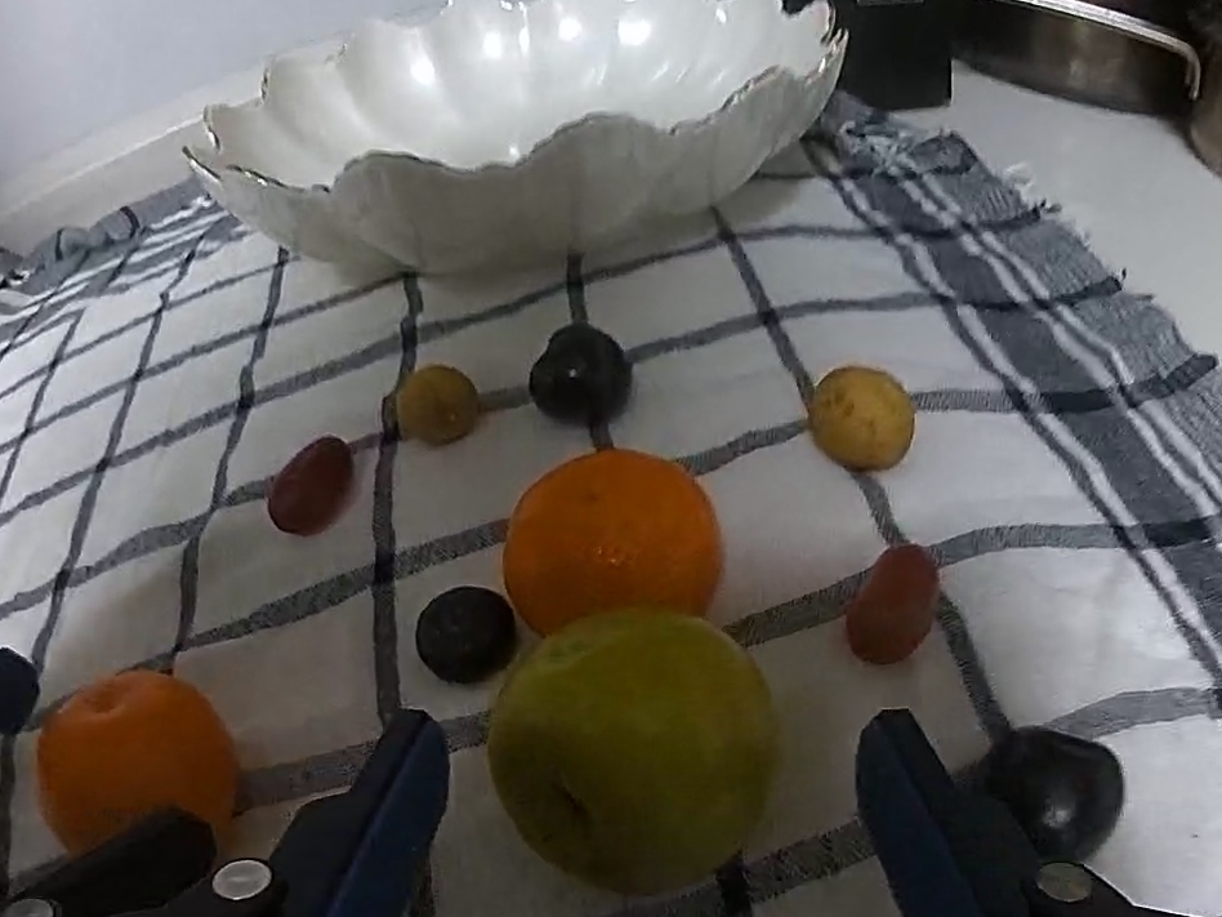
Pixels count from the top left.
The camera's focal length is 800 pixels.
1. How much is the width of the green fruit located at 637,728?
1.8 in.
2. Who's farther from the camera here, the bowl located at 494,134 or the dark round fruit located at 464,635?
The bowl.
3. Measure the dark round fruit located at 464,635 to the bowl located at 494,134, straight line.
12.1 in.
